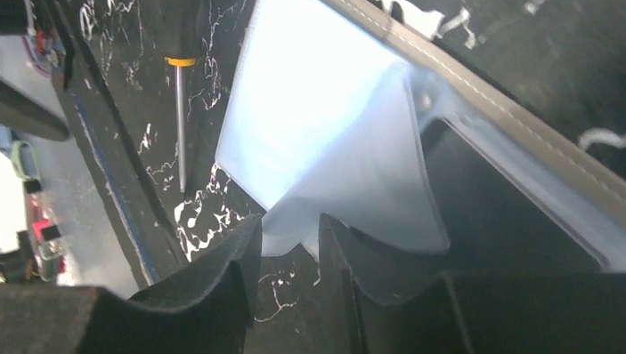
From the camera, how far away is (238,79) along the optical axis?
16.8cm

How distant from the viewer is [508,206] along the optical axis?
0.348 feet

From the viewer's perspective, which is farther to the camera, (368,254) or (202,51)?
(202,51)

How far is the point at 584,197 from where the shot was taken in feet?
0.323

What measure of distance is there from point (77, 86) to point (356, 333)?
445 mm

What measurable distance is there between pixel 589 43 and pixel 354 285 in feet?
0.256

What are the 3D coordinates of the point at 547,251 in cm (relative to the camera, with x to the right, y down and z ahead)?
(6.0, 1.9, 10.2)

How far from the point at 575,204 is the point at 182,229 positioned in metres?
0.250

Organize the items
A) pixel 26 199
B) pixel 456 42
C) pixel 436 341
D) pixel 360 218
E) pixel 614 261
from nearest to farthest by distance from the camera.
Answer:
1. pixel 436 341
2. pixel 614 261
3. pixel 456 42
4. pixel 360 218
5. pixel 26 199

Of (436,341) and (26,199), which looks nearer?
(436,341)

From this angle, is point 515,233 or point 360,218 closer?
point 515,233

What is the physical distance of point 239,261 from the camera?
9.4 centimetres

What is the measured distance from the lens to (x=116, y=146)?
36.0cm

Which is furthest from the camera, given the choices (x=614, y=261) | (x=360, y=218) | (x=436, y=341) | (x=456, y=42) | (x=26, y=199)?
(x=26, y=199)

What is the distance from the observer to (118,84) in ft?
1.013

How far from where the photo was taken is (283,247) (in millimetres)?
174

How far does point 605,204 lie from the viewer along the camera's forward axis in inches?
3.79

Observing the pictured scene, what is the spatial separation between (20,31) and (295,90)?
434 mm

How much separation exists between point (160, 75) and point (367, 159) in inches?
7.18

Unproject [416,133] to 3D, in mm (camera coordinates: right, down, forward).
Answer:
(30, -13, 113)

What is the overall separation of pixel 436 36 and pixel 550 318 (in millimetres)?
100

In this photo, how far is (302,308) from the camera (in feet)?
0.660

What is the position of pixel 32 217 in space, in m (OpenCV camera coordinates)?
(-0.623, 0.090, 0.821)
